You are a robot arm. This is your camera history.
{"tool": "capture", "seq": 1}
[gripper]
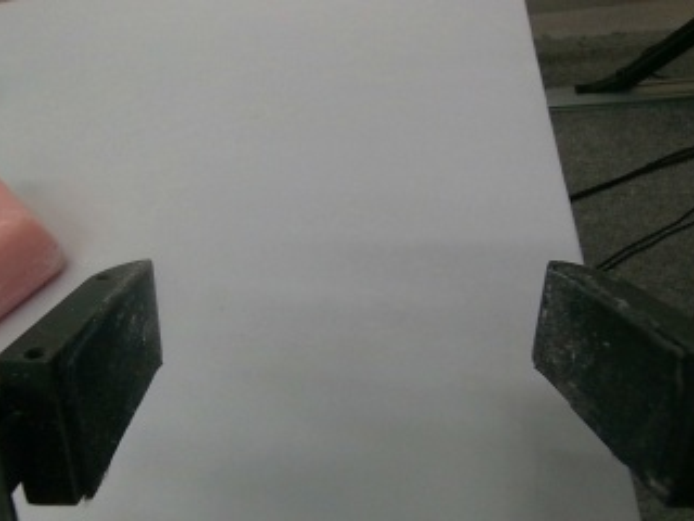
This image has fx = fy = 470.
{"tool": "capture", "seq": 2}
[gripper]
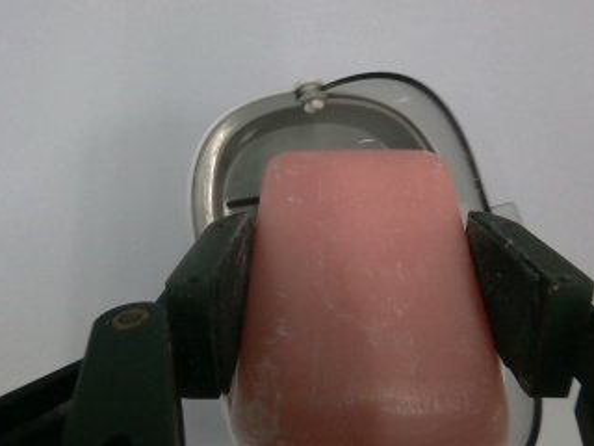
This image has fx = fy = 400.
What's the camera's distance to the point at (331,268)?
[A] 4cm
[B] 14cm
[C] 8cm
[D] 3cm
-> [C] 8cm
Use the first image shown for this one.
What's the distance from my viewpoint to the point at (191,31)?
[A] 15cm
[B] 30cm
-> [B] 30cm
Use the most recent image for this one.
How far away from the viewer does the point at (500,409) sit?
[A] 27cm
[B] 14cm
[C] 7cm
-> [C] 7cm
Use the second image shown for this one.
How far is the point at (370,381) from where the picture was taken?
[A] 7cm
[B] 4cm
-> [A] 7cm
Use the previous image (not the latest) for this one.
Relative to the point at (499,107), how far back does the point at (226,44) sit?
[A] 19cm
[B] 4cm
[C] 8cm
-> [C] 8cm
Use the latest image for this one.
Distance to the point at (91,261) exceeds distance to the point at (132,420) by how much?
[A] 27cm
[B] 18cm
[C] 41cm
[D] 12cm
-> [D] 12cm
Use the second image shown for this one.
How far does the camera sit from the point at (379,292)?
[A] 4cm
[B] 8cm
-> [B] 8cm
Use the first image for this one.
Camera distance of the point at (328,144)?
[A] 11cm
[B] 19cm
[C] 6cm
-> [B] 19cm
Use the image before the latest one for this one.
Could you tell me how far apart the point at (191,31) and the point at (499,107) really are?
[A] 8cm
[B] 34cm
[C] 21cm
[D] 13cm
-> [C] 21cm
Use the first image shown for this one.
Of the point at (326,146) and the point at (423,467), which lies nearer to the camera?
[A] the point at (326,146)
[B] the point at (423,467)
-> [B] the point at (423,467)
